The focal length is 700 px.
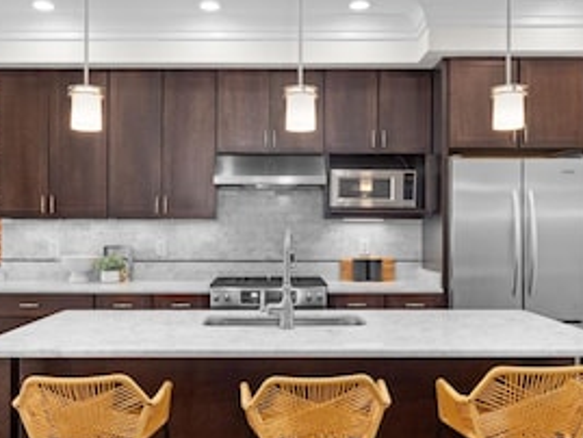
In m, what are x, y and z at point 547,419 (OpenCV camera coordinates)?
(0.77, 0.61, 2.09)

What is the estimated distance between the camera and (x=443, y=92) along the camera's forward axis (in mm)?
4579

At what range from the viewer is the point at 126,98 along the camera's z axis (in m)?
5.02

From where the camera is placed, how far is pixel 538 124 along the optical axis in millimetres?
4478

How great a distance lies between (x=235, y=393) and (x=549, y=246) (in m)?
2.62

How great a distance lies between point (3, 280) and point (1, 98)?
133 cm

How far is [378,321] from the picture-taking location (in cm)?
286

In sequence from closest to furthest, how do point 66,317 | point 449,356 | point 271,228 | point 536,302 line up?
point 449,356, point 66,317, point 536,302, point 271,228

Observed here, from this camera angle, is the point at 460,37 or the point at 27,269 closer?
the point at 460,37

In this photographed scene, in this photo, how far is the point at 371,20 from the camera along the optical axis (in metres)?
4.71

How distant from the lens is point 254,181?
4.91 meters

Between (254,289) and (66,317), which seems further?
(254,289)

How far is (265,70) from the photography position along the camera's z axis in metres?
5.00

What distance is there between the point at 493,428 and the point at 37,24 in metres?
4.09

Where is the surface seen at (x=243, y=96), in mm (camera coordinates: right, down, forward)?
(-332, -865, 4992)

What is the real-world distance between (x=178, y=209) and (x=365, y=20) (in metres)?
1.83

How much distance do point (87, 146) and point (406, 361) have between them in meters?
3.27

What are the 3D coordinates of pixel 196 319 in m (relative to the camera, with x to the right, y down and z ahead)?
(-0.39, 0.41, 2.88)

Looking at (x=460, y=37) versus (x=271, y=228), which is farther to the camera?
(x=271, y=228)

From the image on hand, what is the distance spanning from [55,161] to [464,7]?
298cm

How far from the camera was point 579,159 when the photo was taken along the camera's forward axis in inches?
172

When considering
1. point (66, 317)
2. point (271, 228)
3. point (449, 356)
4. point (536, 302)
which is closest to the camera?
point (449, 356)

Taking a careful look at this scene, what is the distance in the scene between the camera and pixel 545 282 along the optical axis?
14.2 ft
